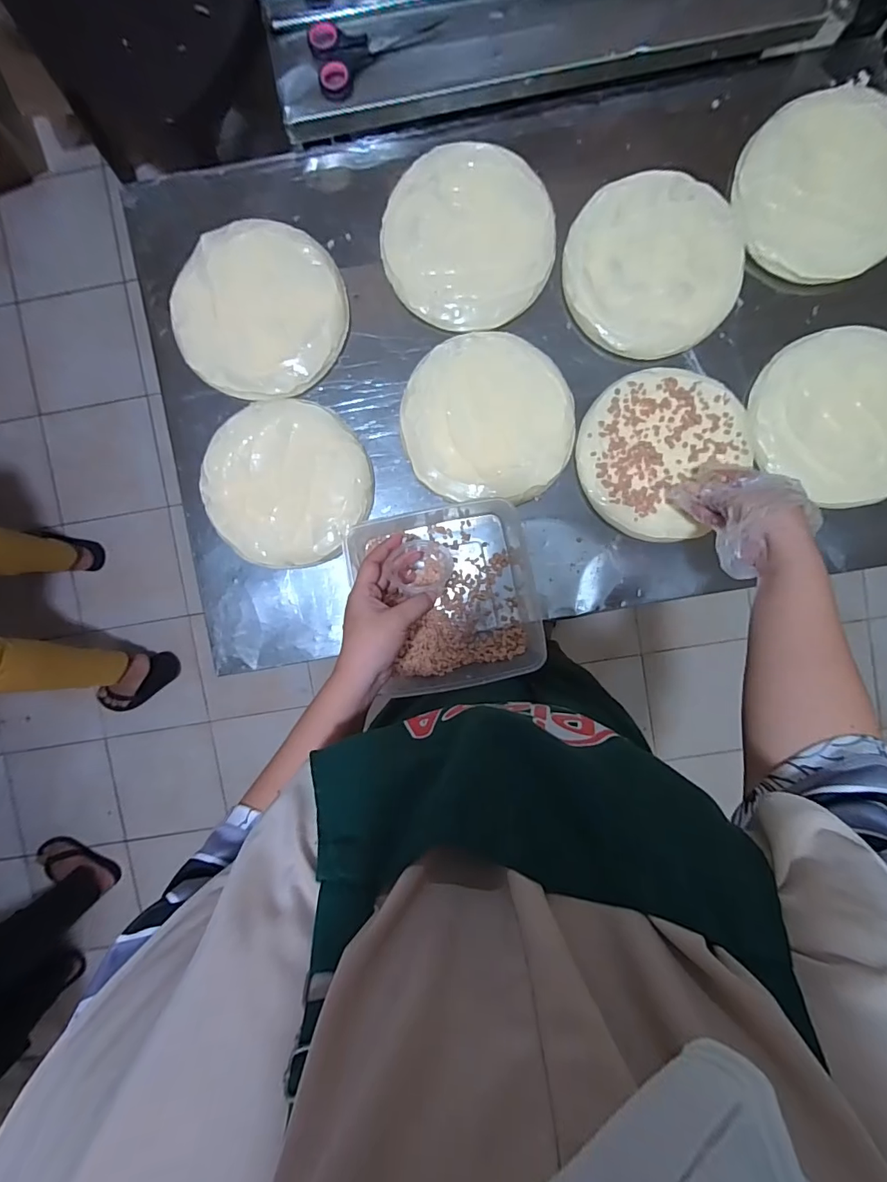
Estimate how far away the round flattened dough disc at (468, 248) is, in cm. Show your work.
Opposite edges: (465, 141), (465, 333)
True size ≈ 22.4 cm
Size in pixels = 333 - 141 = 192 px
Focal length ≈ 480 px
Distance from the camera = focal length * true size / size in pixels = 480 * 22.4 / 192 = 56.0 cm
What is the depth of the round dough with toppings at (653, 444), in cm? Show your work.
Opposite edges: (574, 454), (753, 454)
True size ≈ 21.0 cm
Size in pixels = 753 - 574 = 179 px
Distance from the camera = focal length * true size / size in pixels = 480 * 21.0 / 179 = 56.3 cm
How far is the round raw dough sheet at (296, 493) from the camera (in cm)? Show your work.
Opposite edges: (199, 483), (373, 483)
True size ≈ 21.0 cm
Size in pixels = 373 - 199 = 174 px
Distance from the camera = focal length * true size / size in pixels = 480 * 21.0 / 174 = 57.9 cm
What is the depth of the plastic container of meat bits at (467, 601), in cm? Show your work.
Opposite edges: (425, 511), (464, 688)
True size ≈ 21.3 cm
Size in pixels = sqrt((464 - 425)^2 + (688 - 511)^2) = 181 px
Distance from the camera = focal length * true size / size in pixels = 480 * 21.3 / 181 = 56.5 cm
